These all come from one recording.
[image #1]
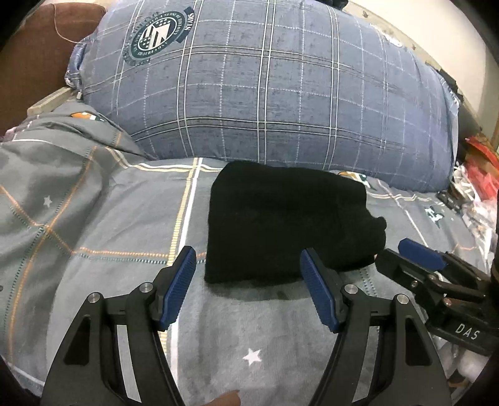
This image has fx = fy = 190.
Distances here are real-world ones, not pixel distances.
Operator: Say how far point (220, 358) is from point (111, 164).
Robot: 0.342 m
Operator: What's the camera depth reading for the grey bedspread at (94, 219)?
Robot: 0.229 m
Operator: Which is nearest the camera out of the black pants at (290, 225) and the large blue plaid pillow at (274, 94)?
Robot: The black pants
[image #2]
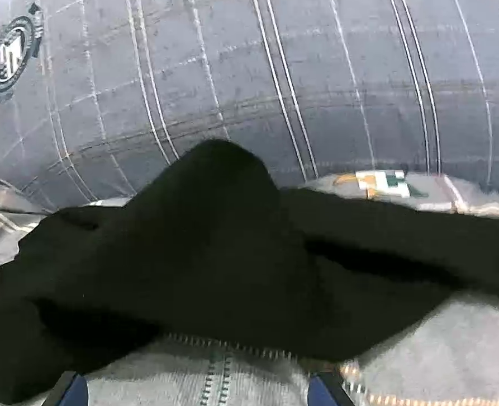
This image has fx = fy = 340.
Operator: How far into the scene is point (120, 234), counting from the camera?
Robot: 0.188 m
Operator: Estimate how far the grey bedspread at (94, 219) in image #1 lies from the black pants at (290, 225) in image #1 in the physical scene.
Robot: 0.285 m
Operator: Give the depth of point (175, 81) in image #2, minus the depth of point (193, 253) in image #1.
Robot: 0.287 m
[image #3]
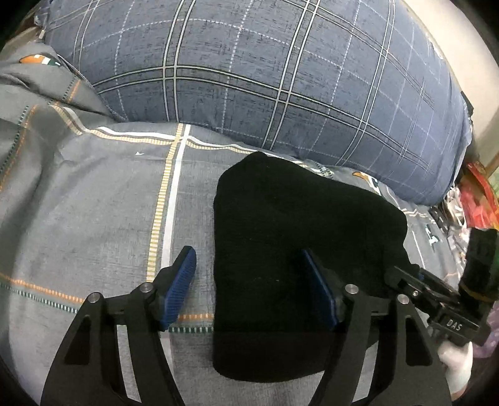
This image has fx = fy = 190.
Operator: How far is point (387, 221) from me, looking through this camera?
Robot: 0.145 m
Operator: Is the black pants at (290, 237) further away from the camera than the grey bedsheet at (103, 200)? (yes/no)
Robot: No
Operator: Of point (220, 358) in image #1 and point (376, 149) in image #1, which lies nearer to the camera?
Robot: Point (220, 358) in image #1
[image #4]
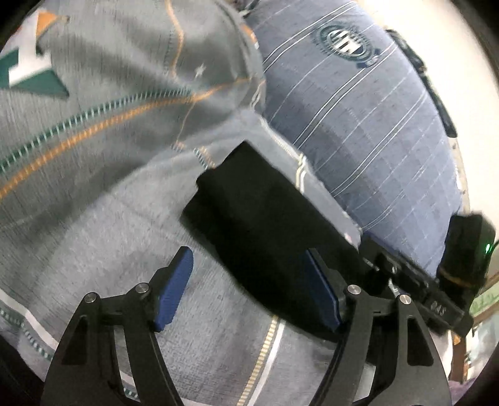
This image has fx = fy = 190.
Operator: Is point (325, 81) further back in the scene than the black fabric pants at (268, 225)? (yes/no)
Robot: Yes
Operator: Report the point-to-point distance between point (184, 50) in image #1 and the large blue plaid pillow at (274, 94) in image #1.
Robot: 0.207 m
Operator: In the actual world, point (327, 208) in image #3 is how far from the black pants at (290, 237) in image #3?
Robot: 0.039 m
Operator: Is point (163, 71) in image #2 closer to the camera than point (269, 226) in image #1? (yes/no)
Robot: No
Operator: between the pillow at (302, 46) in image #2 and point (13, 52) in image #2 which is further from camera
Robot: Point (13, 52) in image #2
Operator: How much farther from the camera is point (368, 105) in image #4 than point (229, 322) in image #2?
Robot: 0.155 m
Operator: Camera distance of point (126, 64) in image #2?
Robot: 0.402 m
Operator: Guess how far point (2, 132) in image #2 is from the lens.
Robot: 0.458 m
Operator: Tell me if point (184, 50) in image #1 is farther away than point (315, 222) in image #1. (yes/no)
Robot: Yes
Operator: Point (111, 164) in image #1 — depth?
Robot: 0.282 m
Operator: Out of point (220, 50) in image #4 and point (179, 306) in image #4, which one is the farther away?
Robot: Point (220, 50) in image #4
